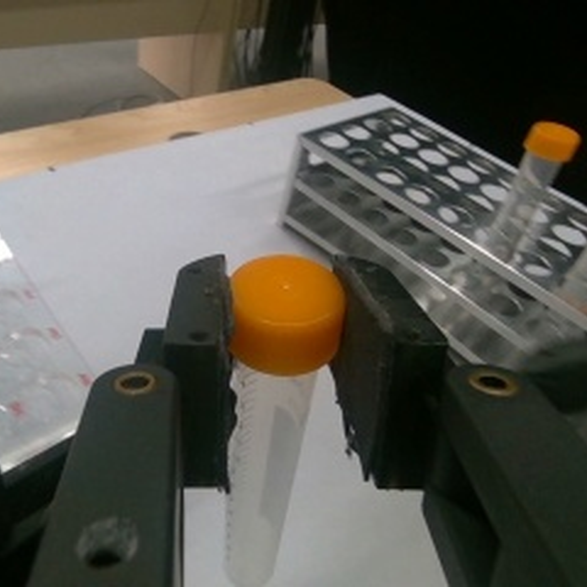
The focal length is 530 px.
A laser rangefinder at the camera fires one pulse that strikes both the centrifuge tube at 551,143 and the orange cap at 287,292. Does the reflection off the centrifuge tube at 551,143 come back earlier?
no
If the centrifuge tube at 551,143 were pushed a little toward the left edge of the frame, would it get farther from the centre?
no
Someone facing the camera is told to glance toward the centrifuge tube at 551,143. With 12 o'clock straight ahead, should they glance nearer 9 o'clock or 3 o'clock?
9 o'clock
If depth is the z coordinate along the optical axis, pointing away from the lens, is the depth of the centrifuge tube at 551,143 lower than that of the orange cap at 287,292?
no
